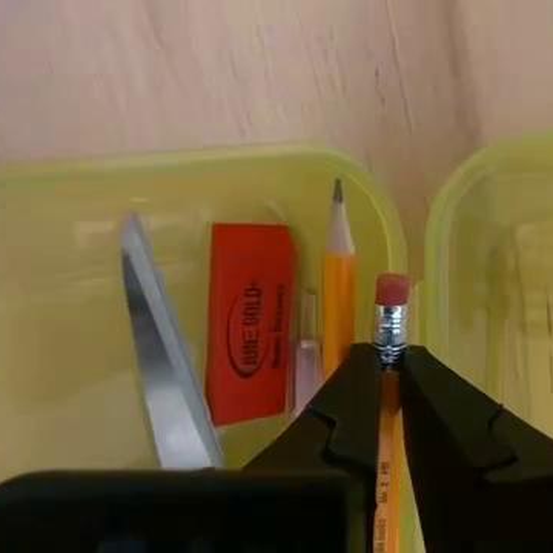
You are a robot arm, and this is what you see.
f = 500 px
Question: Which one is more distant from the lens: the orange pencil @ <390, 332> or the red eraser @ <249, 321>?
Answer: The red eraser lies farther out.

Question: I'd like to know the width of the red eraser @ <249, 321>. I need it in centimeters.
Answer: Close to 2.2 cm.

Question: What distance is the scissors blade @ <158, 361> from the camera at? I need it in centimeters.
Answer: The depth is 13.3 cm.

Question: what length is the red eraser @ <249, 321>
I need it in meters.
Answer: It's 0.054 m long.

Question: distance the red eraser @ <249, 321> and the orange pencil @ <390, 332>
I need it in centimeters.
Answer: roughly 4.6 cm

